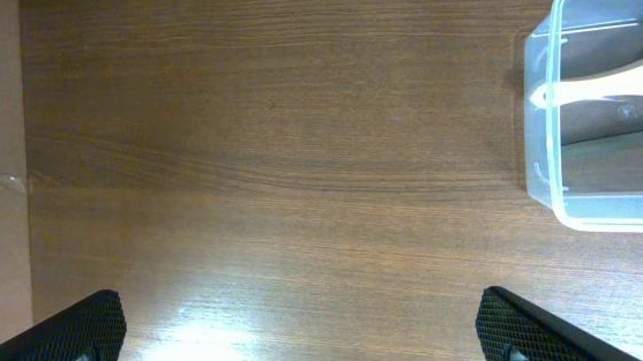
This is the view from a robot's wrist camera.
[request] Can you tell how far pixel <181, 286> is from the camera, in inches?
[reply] I'd say 18.7 inches.
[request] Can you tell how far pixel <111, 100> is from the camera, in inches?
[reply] I'd say 18.7 inches.
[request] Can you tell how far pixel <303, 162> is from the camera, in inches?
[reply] I'd say 16.9 inches.
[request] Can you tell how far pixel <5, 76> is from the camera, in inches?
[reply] I'd say 18.9 inches.
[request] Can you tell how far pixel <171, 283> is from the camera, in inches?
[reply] I'd say 18.7 inches.
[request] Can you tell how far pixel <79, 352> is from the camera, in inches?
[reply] I'd say 3.0 inches.
